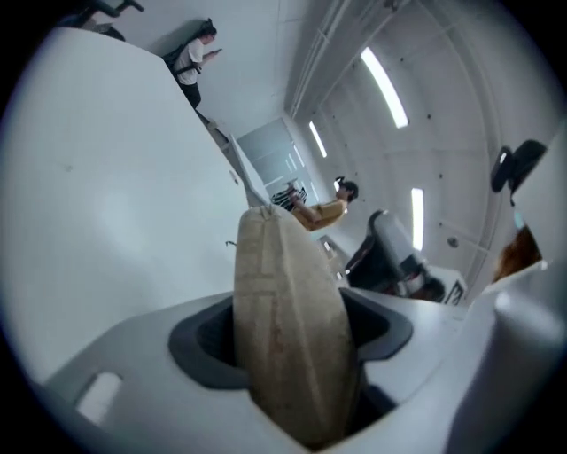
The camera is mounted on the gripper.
nearest pick (the spot at (197, 120), the spot at (269, 139))	spot at (197, 120)
the spot at (307, 148) camera range (cm)	451
depth reading for the spot at (220, 274) (cm)	18
range to the spot at (276, 137) (cm)	427
